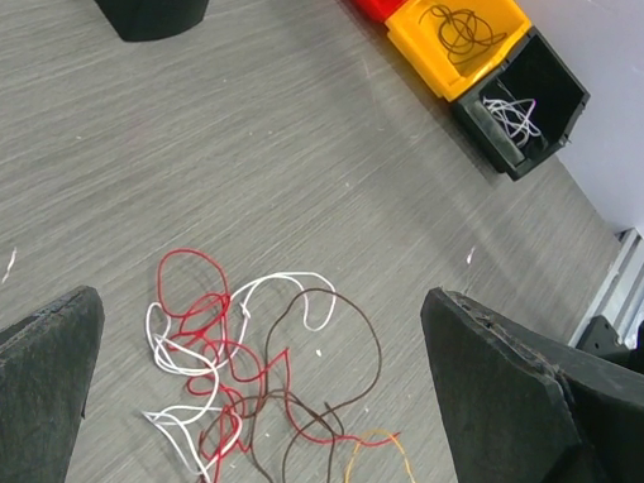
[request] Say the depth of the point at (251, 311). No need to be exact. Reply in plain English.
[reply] The depth is 43 centimeters.
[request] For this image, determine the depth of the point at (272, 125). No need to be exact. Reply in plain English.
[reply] Close to 51 centimeters.
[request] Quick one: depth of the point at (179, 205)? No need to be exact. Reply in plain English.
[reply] About 43 centimeters from the camera.
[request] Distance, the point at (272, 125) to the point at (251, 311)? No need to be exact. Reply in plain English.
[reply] ~18 centimeters
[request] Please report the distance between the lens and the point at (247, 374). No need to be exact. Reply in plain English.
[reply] Depth: 41 centimeters.
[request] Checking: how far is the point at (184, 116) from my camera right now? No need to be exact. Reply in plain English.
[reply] Looks like 46 centimeters.
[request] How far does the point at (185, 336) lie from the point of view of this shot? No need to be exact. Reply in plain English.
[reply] 39 centimeters from the camera.
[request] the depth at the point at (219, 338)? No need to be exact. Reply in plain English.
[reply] It's roughly 41 centimeters from the lens.
